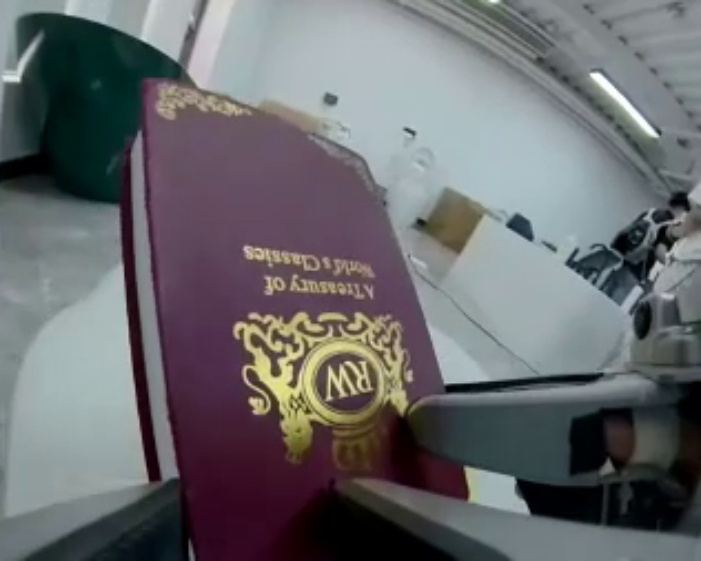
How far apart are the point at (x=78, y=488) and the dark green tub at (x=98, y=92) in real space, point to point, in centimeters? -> 118.5
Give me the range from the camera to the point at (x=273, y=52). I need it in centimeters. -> 366.8
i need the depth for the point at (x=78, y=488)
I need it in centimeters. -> 18.3
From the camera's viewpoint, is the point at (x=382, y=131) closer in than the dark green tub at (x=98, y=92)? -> no
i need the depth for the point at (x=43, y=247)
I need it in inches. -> 28.8
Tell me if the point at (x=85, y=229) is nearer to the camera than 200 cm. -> yes
